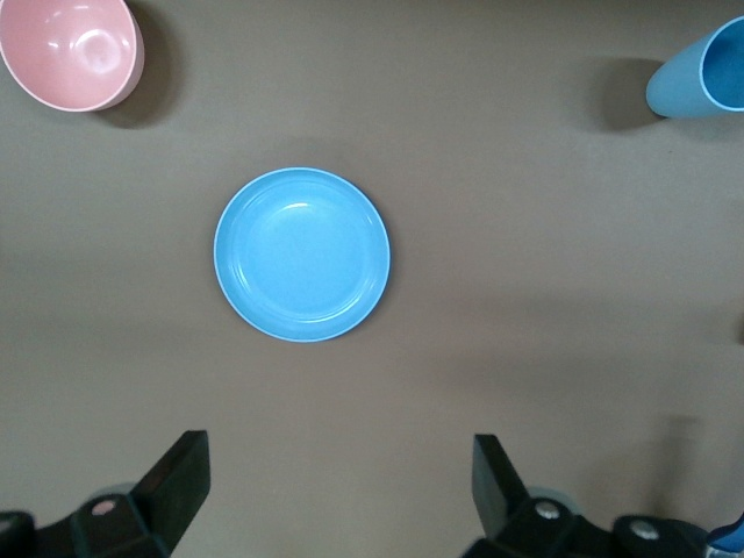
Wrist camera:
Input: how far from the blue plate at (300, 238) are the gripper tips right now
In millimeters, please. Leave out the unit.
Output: 380
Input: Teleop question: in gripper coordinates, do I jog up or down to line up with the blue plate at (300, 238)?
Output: up
